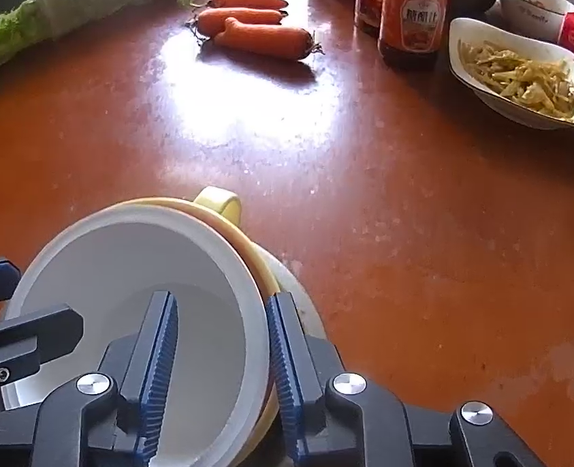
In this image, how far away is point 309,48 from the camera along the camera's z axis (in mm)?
354

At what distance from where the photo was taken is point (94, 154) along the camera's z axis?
0.29 metres

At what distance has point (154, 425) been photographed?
78 mm

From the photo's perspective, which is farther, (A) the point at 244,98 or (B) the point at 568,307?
(A) the point at 244,98

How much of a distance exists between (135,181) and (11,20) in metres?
0.30

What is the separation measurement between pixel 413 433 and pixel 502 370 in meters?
0.15

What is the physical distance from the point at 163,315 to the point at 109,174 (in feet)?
0.66

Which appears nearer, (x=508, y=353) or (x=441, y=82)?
(x=508, y=353)

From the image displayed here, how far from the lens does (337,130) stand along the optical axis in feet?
1.01

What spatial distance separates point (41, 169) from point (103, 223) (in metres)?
0.18

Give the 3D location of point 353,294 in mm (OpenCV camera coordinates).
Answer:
(36, 33, 224)

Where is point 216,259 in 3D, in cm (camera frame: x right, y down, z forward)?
(-2.3, 0.8, 13.4)

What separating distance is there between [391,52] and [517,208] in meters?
0.19

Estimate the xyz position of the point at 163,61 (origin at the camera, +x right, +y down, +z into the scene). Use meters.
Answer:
(-0.119, -0.170, 0.378)

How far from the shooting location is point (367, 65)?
0.38 m

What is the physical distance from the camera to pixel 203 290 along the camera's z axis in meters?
0.16

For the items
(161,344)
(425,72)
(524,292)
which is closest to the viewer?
(161,344)

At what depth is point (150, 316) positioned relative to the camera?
10.7 cm

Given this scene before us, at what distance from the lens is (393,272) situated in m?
0.23

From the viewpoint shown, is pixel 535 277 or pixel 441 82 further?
pixel 441 82

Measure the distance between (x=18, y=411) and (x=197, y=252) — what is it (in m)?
0.09

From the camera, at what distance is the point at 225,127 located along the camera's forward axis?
1.017 ft

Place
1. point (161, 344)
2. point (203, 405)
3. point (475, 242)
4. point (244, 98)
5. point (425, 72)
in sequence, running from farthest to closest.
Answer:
point (425, 72), point (244, 98), point (475, 242), point (203, 405), point (161, 344)
